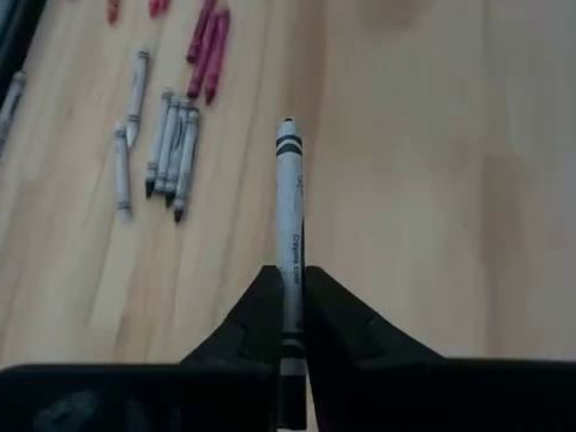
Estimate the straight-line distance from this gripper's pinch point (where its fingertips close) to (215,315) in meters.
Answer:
0.157

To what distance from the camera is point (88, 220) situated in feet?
0.924

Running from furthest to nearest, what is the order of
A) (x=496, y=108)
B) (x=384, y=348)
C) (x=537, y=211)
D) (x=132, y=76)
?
(x=132, y=76) → (x=496, y=108) → (x=537, y=211) → (x=384, y=348)

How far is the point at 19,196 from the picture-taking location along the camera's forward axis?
29.4 cm

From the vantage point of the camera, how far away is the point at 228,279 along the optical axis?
258 mm

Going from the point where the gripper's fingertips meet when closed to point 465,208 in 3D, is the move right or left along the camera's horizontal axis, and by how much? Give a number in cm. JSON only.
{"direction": "right", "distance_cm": 11.0}

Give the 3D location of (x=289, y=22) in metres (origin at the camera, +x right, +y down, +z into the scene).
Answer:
(0.001, -0.156, 0.315)

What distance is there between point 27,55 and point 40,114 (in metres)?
0.069

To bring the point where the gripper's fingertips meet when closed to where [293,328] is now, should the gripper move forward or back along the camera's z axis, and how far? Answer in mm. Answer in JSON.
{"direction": "back", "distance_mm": 18}

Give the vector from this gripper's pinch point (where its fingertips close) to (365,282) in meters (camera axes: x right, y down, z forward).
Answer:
(0.046, 0.022, 0.139)

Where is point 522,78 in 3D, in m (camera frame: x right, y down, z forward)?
(0.160, -0.094, 0.278)

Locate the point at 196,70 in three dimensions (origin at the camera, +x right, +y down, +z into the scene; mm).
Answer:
(-73, -116, 304)

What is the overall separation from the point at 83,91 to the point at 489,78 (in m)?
0.316

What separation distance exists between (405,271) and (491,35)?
18.6 centimetres

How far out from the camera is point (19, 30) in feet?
1.092

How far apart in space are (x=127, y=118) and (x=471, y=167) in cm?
25.1

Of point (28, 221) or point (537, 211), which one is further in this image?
point (28, 221)

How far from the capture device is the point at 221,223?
270 mm

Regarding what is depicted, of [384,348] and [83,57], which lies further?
[83,57]

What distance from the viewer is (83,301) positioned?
263mm

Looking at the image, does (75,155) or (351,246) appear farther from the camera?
(75,155)

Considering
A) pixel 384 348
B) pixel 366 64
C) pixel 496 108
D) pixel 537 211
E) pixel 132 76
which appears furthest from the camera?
pixel 132 76

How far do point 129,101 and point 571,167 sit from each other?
1.045 ft

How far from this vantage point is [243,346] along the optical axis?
0.062 meters

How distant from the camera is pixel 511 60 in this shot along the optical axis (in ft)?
0.929

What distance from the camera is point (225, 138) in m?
0.289

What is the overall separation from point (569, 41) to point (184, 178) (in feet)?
0.935
